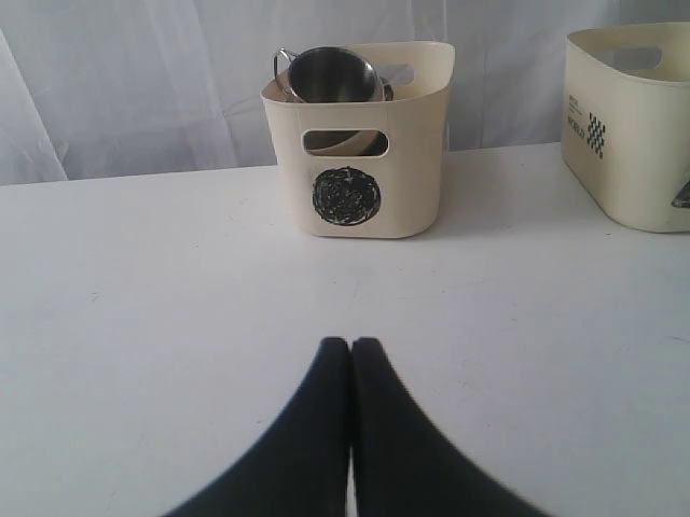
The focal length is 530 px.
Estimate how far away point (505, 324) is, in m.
0.40
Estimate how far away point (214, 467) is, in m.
0.31
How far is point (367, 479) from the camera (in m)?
0.07
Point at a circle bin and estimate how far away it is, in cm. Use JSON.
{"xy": [382, 196], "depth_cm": 49.3}
